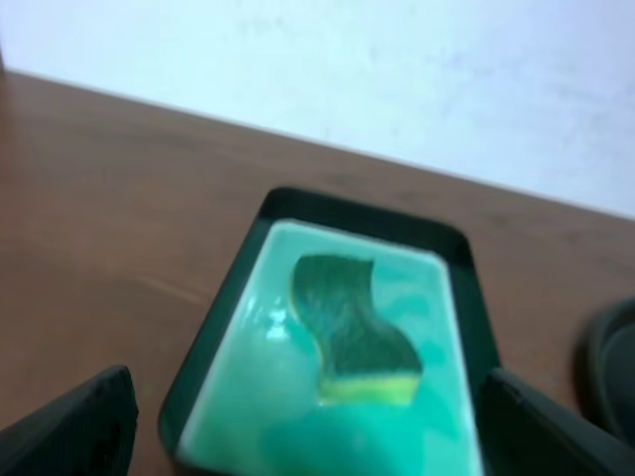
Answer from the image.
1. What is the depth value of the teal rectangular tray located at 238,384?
~265 millimeters
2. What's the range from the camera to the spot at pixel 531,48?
~505 millimeters
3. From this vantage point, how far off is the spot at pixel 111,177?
~442 millimeters
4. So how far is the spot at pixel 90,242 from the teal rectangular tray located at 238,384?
~188 millimeters
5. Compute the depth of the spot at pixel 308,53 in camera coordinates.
~545 millimeters
